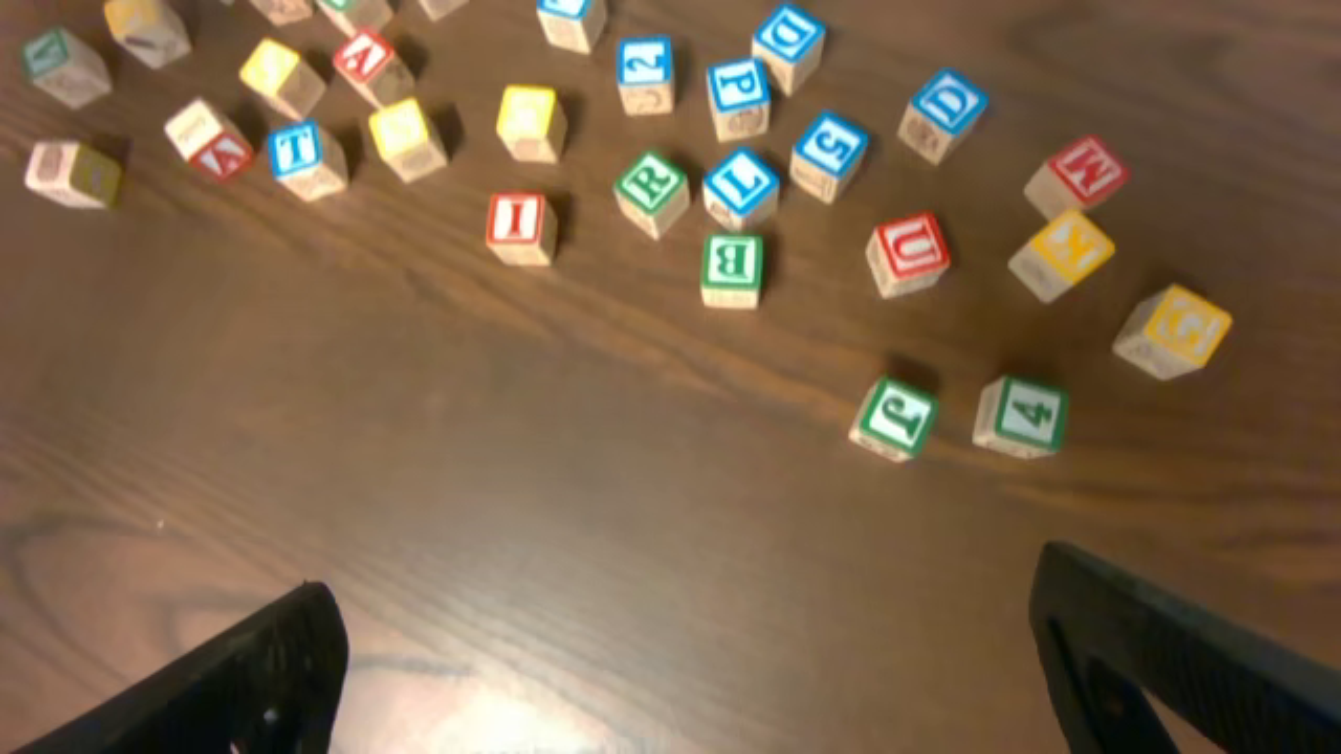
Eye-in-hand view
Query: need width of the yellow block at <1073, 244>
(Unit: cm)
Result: 3.0 cm
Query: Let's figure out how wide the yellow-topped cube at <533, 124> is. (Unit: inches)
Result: 1.5 in
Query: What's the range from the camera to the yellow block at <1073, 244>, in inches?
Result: 13.1 in
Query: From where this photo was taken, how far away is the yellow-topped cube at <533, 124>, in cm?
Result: 38.1 cm
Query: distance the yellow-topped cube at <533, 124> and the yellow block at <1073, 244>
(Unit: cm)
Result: 29.0 cm
